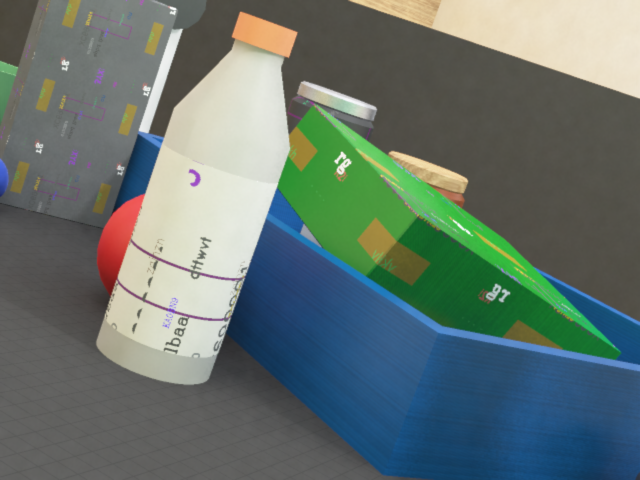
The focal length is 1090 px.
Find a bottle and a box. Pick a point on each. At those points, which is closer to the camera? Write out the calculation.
Bottle: pixel (202, 213), depth ≈ 52.7 cm
Box: pixel (422, 242), depth ≈ 62.2 cm
Comparison: 52.7 < 62.2
Answer: bottle
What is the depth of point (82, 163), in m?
0.795
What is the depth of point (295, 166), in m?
0.714
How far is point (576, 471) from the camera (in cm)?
59.8
